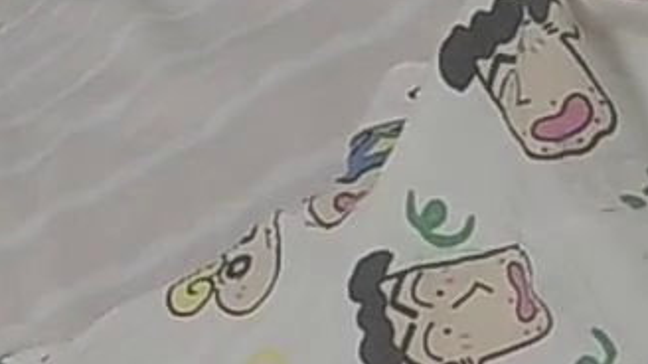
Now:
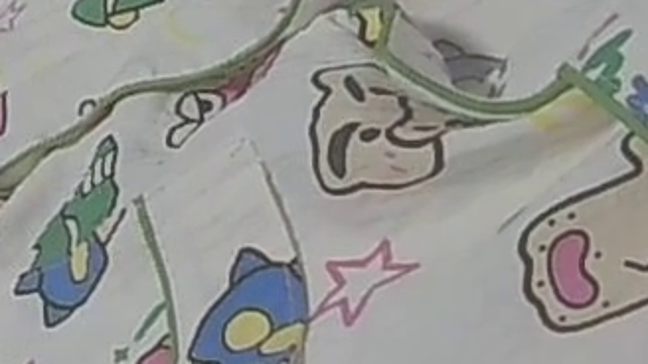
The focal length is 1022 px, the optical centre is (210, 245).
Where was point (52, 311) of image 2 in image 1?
out of view
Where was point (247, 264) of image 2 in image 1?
out of view
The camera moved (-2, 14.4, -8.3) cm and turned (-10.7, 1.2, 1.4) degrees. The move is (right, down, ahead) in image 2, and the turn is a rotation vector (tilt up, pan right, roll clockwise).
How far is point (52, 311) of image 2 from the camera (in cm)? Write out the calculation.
Match in image 1: out of view, so can't triangulate
Depth ~ 28.4 cm
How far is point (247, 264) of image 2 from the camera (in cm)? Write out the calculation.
Match in image 1: out of view, so can't triangulate
Depth ~ 24.1 cm
